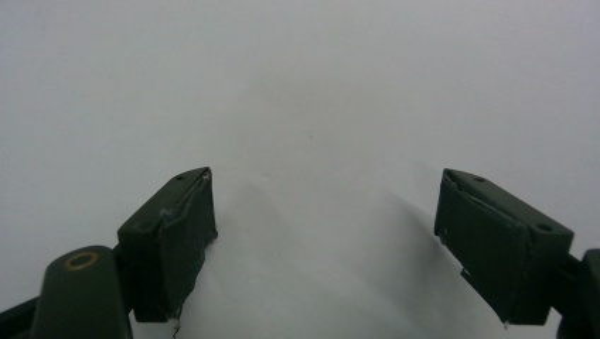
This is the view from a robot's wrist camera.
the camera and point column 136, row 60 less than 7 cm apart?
No
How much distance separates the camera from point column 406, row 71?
It's 15.1 cm away.
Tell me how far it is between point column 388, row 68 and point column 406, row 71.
0.9 cm or so.
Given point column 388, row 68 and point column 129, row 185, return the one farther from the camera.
Probably point column 388, row 68.
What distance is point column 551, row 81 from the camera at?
Maybe 15.6 cm.
